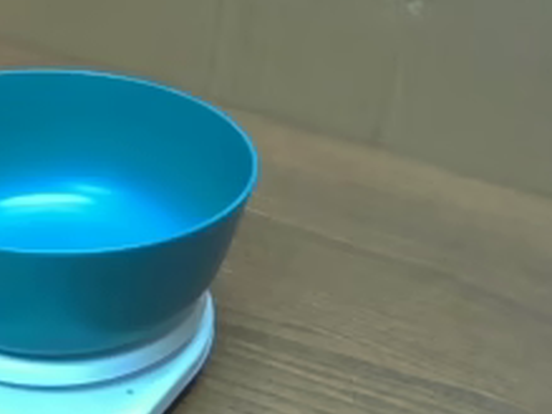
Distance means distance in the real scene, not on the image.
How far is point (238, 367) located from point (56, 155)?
0.140 m

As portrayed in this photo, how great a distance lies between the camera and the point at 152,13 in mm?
678

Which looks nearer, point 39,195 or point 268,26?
point 39,195

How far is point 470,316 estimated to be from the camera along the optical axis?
46.3cm

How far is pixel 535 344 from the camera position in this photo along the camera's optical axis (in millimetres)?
449

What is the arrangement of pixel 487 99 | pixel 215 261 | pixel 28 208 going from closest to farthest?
pixel 215 261 → pixel 28 208 → pixel 487 99

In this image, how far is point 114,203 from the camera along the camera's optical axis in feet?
1.343

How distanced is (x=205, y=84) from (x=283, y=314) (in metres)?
0.301

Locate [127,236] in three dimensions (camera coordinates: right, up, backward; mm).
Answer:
(-74, -14, -398)

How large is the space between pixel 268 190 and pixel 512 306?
174 millimetres

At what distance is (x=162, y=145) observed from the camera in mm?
403

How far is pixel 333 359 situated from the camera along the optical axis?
0.407m

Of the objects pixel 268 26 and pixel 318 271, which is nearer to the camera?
pixel 318 271

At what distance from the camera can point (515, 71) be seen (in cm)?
59.3

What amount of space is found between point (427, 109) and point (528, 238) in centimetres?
12.8

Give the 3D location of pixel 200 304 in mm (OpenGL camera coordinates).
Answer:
(-36, -44, -371)

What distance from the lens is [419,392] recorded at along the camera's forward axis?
0.397 metres

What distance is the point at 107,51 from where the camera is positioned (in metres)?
0.708

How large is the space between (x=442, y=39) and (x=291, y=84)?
0.121m

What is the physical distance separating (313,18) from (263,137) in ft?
0.319

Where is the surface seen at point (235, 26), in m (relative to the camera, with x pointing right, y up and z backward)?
(-0.034, 0.143, -0.656)

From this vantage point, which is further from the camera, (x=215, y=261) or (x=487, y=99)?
(x=487, y=99)

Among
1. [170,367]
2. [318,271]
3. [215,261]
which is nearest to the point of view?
[215,261]
